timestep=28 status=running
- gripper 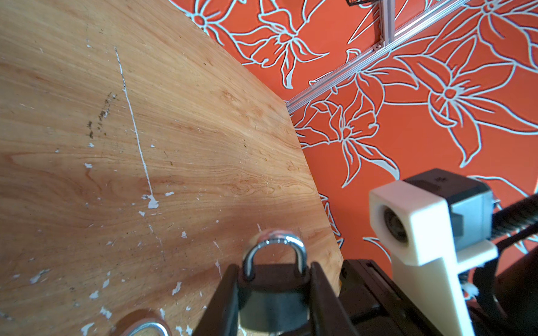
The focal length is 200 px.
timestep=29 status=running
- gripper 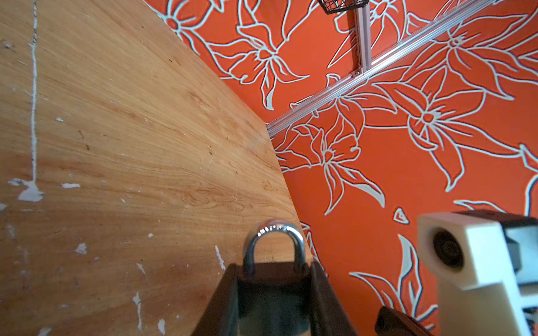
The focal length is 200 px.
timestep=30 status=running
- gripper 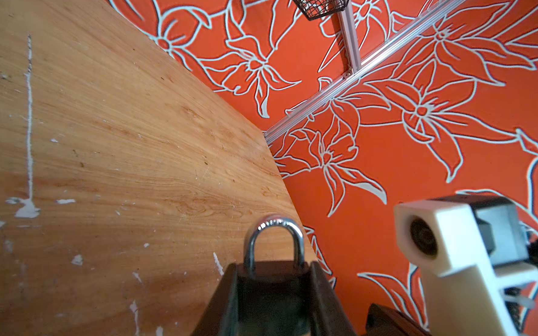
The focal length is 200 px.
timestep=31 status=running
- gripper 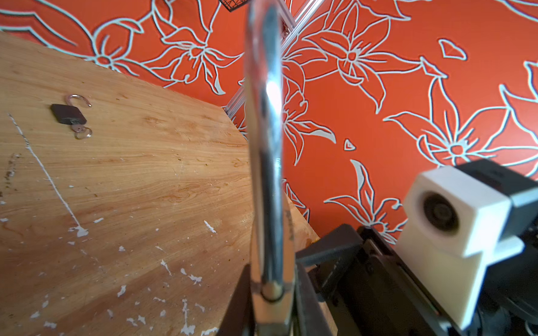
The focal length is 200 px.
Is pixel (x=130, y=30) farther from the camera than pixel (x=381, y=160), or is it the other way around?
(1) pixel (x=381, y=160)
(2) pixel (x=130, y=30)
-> (1)
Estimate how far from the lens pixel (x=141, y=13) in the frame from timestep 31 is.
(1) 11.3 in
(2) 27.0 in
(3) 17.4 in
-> (3)
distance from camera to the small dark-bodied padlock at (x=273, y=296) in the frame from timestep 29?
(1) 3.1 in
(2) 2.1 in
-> (1)
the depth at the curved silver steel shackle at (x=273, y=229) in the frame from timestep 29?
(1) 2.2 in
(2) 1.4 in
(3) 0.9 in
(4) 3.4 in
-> (4)
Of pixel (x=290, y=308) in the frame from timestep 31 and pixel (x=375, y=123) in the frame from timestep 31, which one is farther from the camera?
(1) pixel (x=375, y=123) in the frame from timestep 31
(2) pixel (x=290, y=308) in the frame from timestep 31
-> (1)
